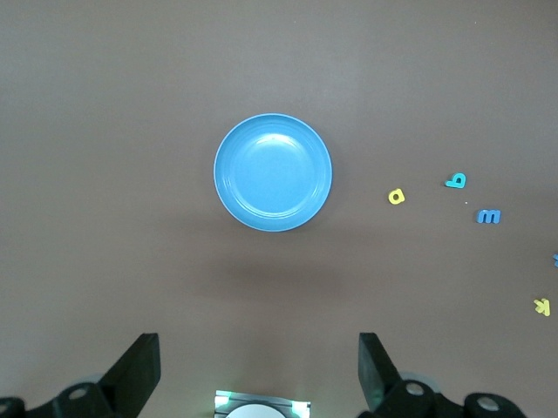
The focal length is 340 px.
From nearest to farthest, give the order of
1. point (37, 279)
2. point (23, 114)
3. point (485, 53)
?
point (485, 53), point (23, 114), point (37, 279)

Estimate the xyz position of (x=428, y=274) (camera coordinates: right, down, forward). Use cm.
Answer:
(27.1, 11.4, 62.1)

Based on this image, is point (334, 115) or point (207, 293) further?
point (207, 293)

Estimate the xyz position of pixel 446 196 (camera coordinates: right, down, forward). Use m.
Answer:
(0.290, -0.029, 0.590)

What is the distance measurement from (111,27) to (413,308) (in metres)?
0.72

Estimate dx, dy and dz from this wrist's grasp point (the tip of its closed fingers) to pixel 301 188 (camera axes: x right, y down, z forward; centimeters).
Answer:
(4.4, -10.4, 42.2)

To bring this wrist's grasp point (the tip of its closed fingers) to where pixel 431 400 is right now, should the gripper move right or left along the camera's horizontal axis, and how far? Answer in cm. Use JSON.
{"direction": "right", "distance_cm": 5.5}

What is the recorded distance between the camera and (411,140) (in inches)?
22.50

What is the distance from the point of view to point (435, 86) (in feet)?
1.81

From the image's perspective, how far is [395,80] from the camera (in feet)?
1.81

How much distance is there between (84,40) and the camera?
0.55m

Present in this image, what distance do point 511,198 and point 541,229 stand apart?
0.08m

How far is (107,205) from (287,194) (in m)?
0.33

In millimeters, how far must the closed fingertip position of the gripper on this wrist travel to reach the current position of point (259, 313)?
501

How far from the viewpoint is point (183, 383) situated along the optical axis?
2.245 ft

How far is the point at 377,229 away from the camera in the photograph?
0.60 metres

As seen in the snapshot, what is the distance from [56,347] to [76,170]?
366 millimetres

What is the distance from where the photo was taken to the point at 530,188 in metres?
0.58

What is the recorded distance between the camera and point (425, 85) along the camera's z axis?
0.55 meters

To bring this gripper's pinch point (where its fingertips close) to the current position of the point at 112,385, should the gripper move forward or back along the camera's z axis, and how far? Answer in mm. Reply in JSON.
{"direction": "back", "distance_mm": 51}

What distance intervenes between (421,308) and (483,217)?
20.1cm

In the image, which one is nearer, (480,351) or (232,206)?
(232,206)

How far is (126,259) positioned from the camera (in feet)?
2.07

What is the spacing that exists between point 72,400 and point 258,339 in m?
0.59

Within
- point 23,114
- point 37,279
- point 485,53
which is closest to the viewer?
point 485,53

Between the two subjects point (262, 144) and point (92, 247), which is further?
point (92, 247)

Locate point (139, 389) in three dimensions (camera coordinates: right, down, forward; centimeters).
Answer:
(-5.5, 6.8, 12.9)
